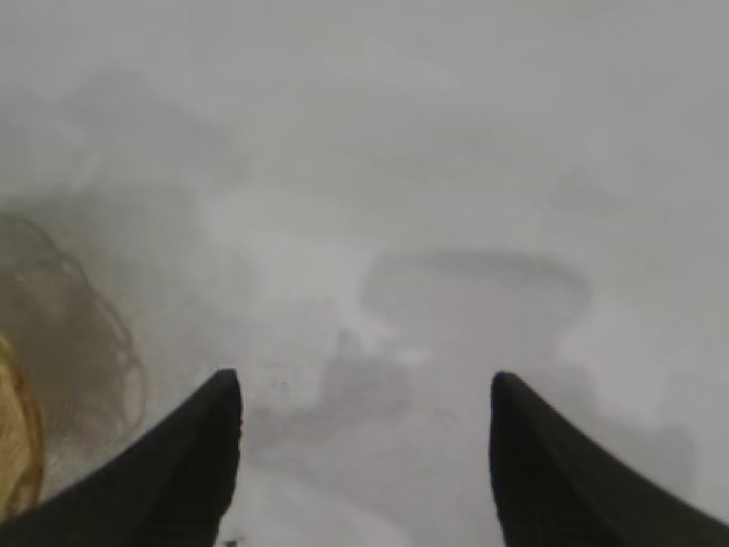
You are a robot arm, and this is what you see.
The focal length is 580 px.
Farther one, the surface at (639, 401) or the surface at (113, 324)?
the surface at (113, 324)

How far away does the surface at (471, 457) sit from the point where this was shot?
approximately 23.9 cm

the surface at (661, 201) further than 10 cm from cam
yes

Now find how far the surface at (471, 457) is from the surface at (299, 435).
approximately 7.4 cm

